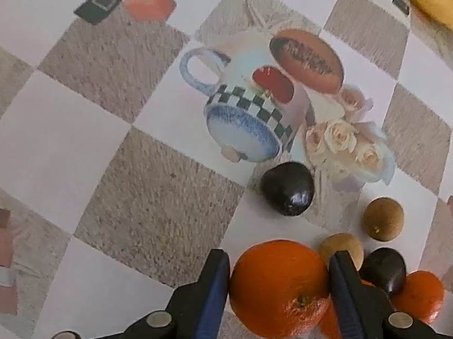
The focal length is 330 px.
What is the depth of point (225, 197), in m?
0.161
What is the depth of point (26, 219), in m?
0.119
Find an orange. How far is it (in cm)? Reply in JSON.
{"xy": [280, 279], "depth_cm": 10.8}
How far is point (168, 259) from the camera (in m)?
0.144
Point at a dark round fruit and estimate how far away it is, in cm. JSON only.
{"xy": [289, 183], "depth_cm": 15.4}
